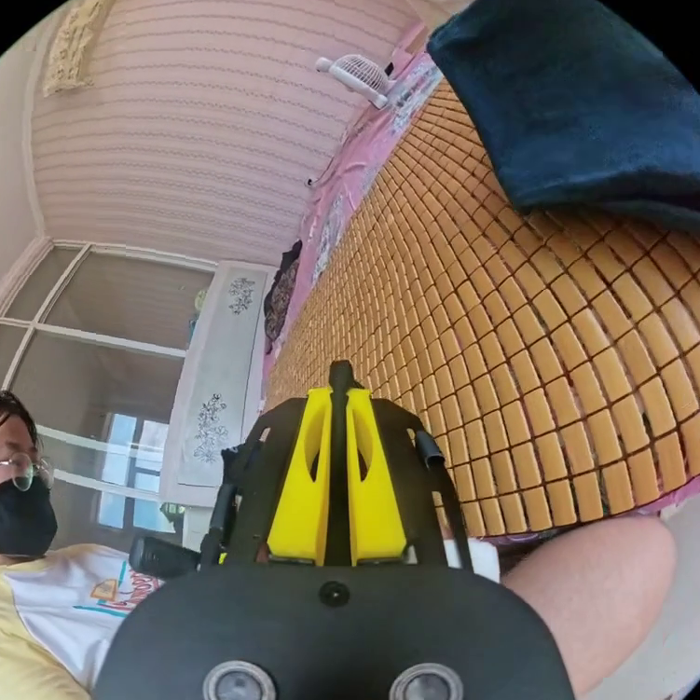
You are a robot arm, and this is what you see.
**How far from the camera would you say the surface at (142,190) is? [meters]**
1.48

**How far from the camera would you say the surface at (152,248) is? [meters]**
1.92

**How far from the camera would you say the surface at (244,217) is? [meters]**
1.90

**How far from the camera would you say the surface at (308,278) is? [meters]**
1.21

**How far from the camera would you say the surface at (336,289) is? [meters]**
0.79

